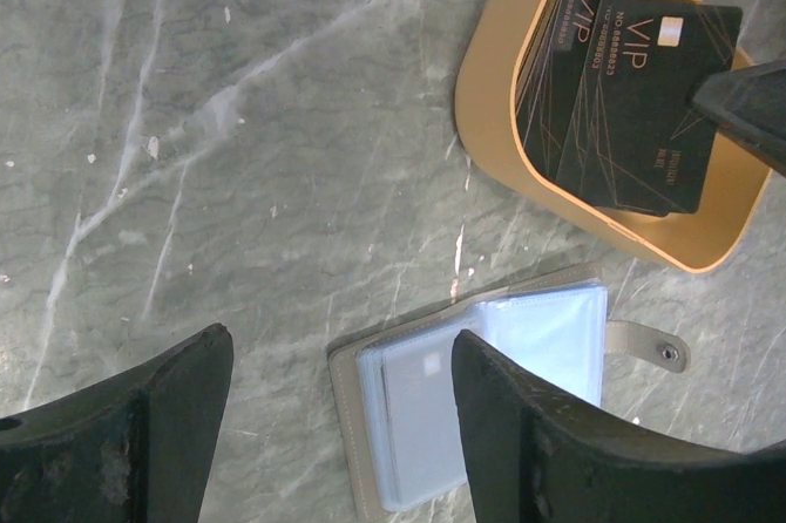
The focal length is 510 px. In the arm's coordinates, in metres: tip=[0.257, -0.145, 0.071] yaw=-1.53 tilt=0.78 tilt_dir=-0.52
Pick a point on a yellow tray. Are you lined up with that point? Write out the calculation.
Yellow tray: at (689, 242)
Spot straight below the gripper: (270, 280)
Gap right in the picture ≈ 0.208 m
Gap up in the picture ≈ 0.008 m
Picture right, in the arm's axes = (cos(yaw), sin(yaw)) = (cos(-1.53), sin(-1.53)) = (0.041, -0.999)
Picture up, in the arm's axes = (-sin(yaw), cos(yaw)) = (0.999, 0.041)
Move = gap right × picture right + gap up × picture up = 0.208 × (0.041, -0.999) + 0.008 × (0.999, 0.041) = (0.017, -0.207) m
New position = tip + move = (0.257, -0.145) + (0.017, -0.207) = (0.274, -0.352) m
Length of the move = √(0.017² + (-0.207)²) = 0.208 m
Lined up (within 0.02 m)? 0.208 ≥ 0.02, so no
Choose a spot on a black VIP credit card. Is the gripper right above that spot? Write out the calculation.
Black VIP credit card: at (637, 154)
Spot straight below the gripper: (270, 280)
Gap right in the picture ≈ 0.152 m
Gap up in the picture ≈ 0.052 m
Picture right, in the arm's axes = (cos(yaw), sin(yaw)) = (cos(-1.53), sin(-1.53)) = (0.041, -0.999)
Picture up, in the arm's axes = (-sin(yaw), cos(yaw)) = (0.999, 0.041)
Move = gap right × picture right + gap up × picture up = 0.152 × (0.041, -0.999) + 0.052 × (0.999, 0.041) = (0.058, -0.150) m
New position = tip + move = (0.257, -0.145) + (0.058, -0.150) = (0.315, -0.295) m
Length of the move = √(0.058² + (-0.150)²) = 0.161 m
Lined up (within 0.02 m)? 0.161 ≥ 0.02, so no
